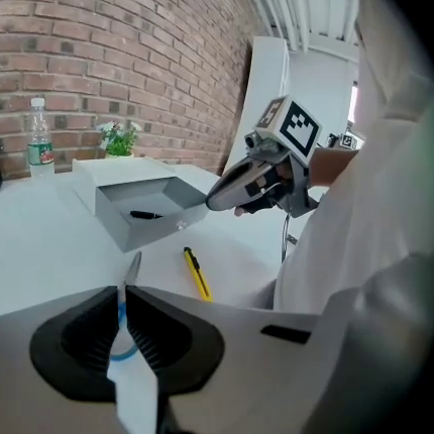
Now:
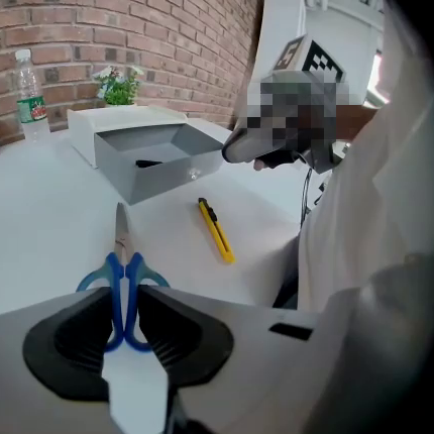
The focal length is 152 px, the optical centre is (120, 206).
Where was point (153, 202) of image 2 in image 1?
[144, 250]
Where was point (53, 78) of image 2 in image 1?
[62, 124]
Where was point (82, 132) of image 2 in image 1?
[84, 181]
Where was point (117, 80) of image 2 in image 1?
[118, 133]
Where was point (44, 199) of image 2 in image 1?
[47, 241]
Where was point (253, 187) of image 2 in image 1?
[234, 233]
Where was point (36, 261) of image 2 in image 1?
[39, 298]
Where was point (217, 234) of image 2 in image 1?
[199, 281]
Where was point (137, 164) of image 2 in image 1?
[132, 214]
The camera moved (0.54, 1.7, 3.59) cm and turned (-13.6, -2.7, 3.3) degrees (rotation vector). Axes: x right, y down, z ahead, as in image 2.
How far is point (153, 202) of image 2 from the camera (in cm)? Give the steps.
In image 1: (144, 250)
Lens distortion: small
With the camera's turn undone = (144, 250) rotated by (13.6, 2.7, -3.3) degrees = (152, 211)
Parallax in y = 211 − 202 = 9 px, too small to triangulate
Depth ≈ 21.6 cm
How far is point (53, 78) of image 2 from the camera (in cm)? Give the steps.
In image 1: (62, 124)
Lens distortion: too large to triangulate
Depth ≈ 33.3 cm
